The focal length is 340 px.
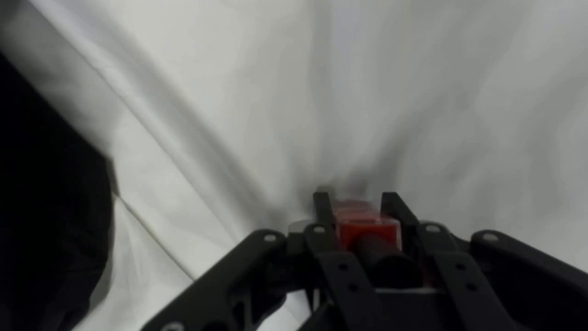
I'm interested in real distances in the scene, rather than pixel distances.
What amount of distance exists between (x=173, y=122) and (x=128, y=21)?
0.181 ft

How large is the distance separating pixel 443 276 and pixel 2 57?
21.9cm

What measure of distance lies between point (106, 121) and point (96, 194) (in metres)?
0.038

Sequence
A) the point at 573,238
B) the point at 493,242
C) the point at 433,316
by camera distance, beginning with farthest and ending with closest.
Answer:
the point at 573,238 → the point at 493,242 → the point at 433,316

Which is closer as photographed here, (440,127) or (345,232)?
(345,232)

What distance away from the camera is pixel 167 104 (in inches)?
6.57

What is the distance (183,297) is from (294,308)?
0.112 m

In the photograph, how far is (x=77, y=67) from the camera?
0.556ft

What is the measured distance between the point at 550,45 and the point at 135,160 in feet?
0.696

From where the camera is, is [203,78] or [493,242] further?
[203,78]

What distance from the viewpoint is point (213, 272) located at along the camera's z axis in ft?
0.331

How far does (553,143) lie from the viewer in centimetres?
16.8

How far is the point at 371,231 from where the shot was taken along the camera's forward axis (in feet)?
0.446

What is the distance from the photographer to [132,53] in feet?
0.551

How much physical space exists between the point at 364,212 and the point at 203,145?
86mm

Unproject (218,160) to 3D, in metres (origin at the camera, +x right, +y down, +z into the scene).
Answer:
(-0.039, -0.004, 0.173)

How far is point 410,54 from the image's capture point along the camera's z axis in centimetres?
16.3

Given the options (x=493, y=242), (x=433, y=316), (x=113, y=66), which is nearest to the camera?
(x=433, y=316)

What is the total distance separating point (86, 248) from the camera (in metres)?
0.172

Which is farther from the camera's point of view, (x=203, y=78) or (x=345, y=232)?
(x=203, y=78)

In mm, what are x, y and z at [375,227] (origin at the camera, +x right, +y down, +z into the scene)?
(32, 24, 136)

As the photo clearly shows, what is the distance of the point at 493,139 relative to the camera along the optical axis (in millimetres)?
170

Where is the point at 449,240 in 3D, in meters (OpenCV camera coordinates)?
(0.055, 0.026, 0.120)
